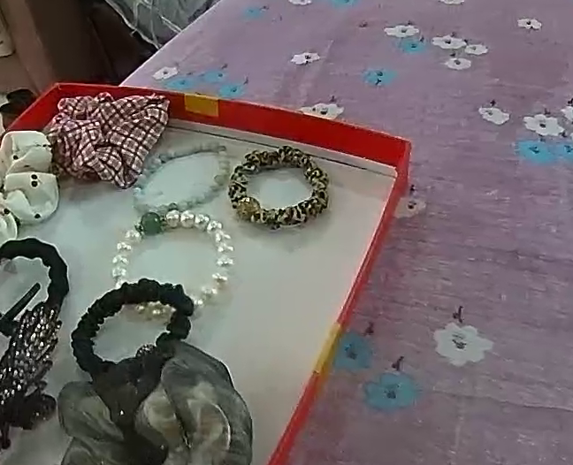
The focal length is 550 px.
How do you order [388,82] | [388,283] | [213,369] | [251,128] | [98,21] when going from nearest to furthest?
[213,369] → [388,283] → [251,128] → [388,82] → [98,21]

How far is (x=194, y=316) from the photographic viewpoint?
26.0cm

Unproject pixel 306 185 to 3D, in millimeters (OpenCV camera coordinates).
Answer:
(11, -27, 311)

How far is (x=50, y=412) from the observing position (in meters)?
0.231

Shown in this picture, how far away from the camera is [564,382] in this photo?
222 millimetres

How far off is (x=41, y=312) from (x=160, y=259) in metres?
0.071

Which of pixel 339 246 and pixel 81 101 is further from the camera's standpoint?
pixel 81 101

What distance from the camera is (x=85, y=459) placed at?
19.4 cm

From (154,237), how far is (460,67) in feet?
0.861

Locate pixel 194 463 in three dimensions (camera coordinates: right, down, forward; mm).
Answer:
(-29, 72, 158)

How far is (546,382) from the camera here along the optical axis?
0.223m

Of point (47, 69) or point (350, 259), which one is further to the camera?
point (47, 69)

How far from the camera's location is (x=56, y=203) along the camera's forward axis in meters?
0.313

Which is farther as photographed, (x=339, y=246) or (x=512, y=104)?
(x=512, y=104)

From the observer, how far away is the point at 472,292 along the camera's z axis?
0.260 m

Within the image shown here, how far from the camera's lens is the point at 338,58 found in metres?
0.413

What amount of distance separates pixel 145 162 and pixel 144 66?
14.9 centimetres

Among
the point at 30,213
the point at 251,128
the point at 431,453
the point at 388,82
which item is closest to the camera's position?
the point at 431,453

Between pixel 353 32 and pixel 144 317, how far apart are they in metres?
0.308

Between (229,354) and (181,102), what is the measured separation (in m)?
0.180

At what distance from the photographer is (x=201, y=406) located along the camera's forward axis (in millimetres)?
165

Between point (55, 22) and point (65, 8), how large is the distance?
60mm

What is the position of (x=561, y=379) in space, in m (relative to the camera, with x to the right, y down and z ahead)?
(0.128, 0.063, 0.223)
